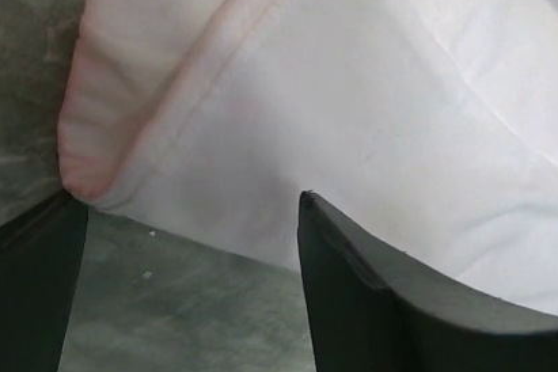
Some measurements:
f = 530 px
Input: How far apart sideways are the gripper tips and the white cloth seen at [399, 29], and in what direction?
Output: right: 6.1 cm
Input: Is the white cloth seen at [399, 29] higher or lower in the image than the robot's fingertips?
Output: higher
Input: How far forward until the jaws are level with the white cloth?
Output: approx. 4.5 cm
